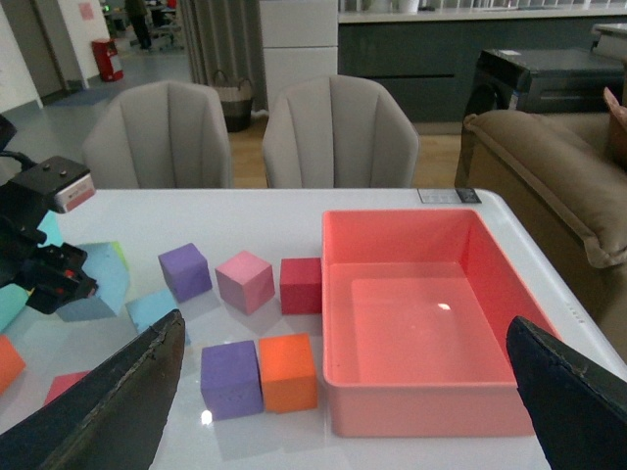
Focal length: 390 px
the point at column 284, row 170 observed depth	1.084 m
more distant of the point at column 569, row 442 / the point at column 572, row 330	the point at column 572, row 330
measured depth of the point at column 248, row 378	0.411 m
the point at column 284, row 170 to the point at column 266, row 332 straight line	0.624 m
